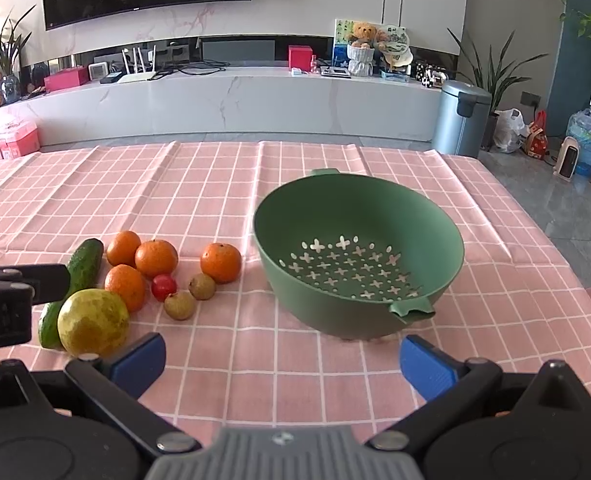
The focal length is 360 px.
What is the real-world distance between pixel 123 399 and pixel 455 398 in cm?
7.5

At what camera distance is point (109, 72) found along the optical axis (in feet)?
5.757

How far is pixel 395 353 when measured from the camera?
0.309 m

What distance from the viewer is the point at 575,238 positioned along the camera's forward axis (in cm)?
121.1

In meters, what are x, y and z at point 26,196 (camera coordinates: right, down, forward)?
(-0.470, -0.081, 0.506)

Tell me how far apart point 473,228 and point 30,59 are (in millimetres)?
2543

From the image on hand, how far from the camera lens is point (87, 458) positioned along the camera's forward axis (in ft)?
0.148

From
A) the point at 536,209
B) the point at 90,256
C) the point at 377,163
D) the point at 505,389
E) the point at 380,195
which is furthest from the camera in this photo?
the point at 536,209

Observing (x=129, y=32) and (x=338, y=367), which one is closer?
(x=338, y=367)

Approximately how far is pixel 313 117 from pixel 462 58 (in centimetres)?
99.8

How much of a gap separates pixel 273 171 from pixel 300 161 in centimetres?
5.7

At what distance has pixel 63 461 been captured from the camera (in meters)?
0.043

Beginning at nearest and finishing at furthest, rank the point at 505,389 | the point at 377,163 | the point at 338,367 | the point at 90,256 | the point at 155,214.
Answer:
1. the point at 505,389
2. the point at 338,367
3. the point at 90,256
4. the point at 155,214
5. the point at 377,163

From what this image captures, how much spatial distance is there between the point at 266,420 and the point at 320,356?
0.076 metres

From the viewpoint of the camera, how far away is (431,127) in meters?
1.796

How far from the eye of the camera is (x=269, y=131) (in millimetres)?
1808

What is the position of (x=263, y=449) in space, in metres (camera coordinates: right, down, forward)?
(-0.005, 0.035, 0.054)

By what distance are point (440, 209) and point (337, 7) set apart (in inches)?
69.47

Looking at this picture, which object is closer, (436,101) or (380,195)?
(380,195)

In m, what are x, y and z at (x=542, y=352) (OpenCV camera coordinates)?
(0.259, 0.115, 0.302)

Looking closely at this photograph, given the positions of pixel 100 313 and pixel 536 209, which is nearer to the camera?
pixel 100 313

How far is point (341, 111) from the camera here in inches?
69.24

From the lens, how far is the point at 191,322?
325 millimetres
